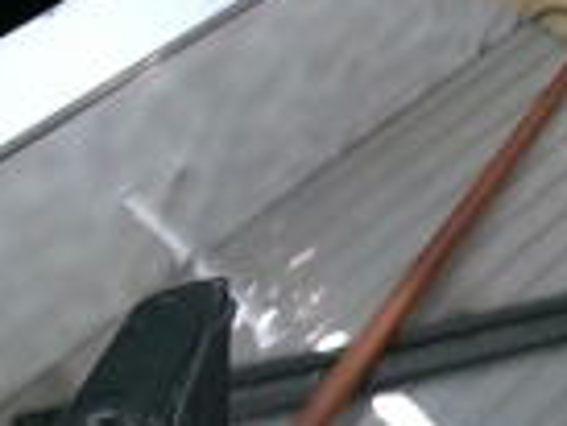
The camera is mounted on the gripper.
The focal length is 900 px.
> Depth check: is the point at 18,126 in front of the point at 88,270 from the camera's point of view?
No.
> Which of the point at 312,113 or the point at 35,31 is the shorter distance from the camera?
Going with the point at 312,113.
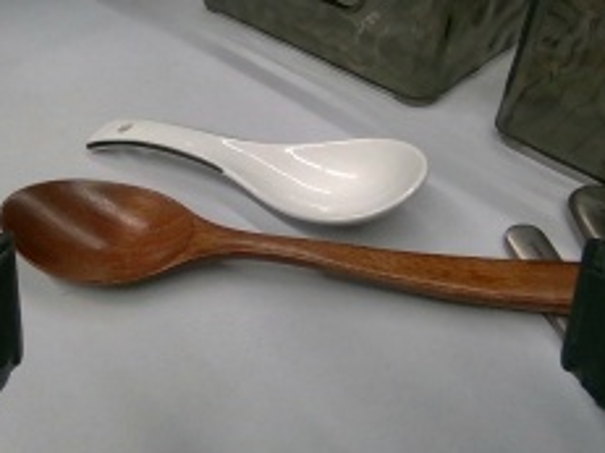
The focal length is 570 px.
> Depth check: is the point at 299,14 in front of the point at 603,210 from the camera's point of view?
No.
> Which of the point at 496,202 or the point at 66,231 is the shorter distance from the camera?
Going with the point at 66,231.
